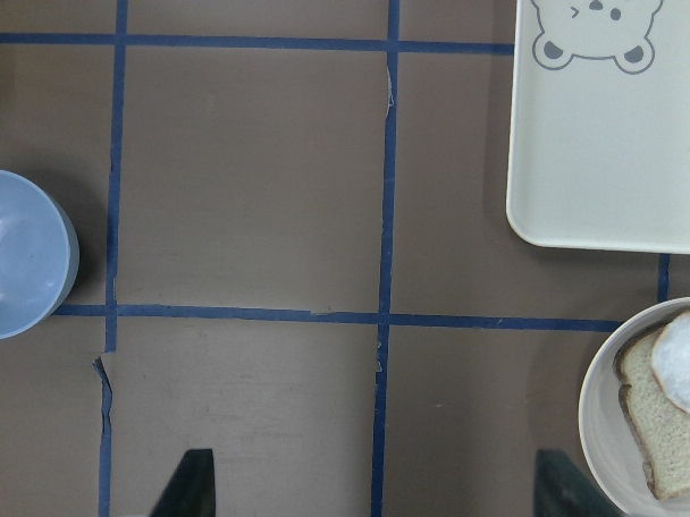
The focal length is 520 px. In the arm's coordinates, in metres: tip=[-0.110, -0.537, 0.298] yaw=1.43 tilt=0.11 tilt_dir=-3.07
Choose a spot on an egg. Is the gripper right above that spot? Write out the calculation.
Egg: at (671, 350)
Where the gripper would land: (352, 339)
Error right in the image ≈ 0.263 m
Error up in the image ≈ -0.009 m
Image right, in the arm's axes = (cos(yaw), sin(yaw)) = (cos(1.43), sin(1.43)) = (0.140, 0.990)
Image up, in the arm's axes = (-sin(yaw), cos(yaw)) = (-0.990, 0.140)
Move = error right · image right + error up · image up = 0.263 · (0.140, 0.990) + (-0.009) · (-0.990, 0.140) = (0.046, 0.259) m
New position = tip + move = (-0.110, -0.537) + (0.046, 0.259) = (-0.064, -0.278) m
Distance to move = √(0.046² + 0.259²) = 0.263 m
Lined up (within 0.02 m)? 0.263 ≥ 0.02, so no
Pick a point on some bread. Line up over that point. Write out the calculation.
Bread: at (658, 424)
Where the gripper would land: (352, 339)
Error right in the image ≈ 0.256 m
Error up in the image ≈ -0.073 m
Image right, in the arm's axes = (cos(yaw), sin(yaw)) = (cos(1.43), sin(1.43)) = (0.140, 0.990)
Image up, in the arm's axes = (-sin(yaw), cos(yaw)) = (-0.990, 0.140)
Move = error right · image right + error up · image up = 0.256 · (0.140, 0.990) + (-0.073) · (-0.990, 0.140) = (0.108, 0.243) m
New position = tip + move = (-0.110, -0.537) + (0.108, 0.243) = (-0.002, -0.294) m
Distance to move = √(0.108² + 0.243²) = 0.266 m
Already lined up (within 0.02 m)? 0.266 ≥ 0.02, so no
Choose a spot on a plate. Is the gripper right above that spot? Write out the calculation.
Plate: at (611, 448)
Where the gripper would land: (352, 339)
Error right in the image ≈ 0.221 m
Error up in the image ≈ -0.095 m
Image right, in the arm's axes = (cos(yaw), sin(yaw)) = (cos(1.43), sin(1.43)) = (0.140, 0.990)
Image up, in the arm's axes = (-sin(yaw), cos(yaw)) = (-0.990, 0.140)
Move = error right · image right + error up · image up = 0.221 · (0.140, 0.990) + (-0.095) · (-0.990, 0.140) = (0.125, 0.205) m
New position = tip + move = (-0.110, -0.537) + (0.125, 0.205) = (0.015, -0.332) m
Distance to move = √(0.125² + 0.205²) = 0.240 m
Lined up (within 0.02 m)? 0.240 ≥ 0.02, so no
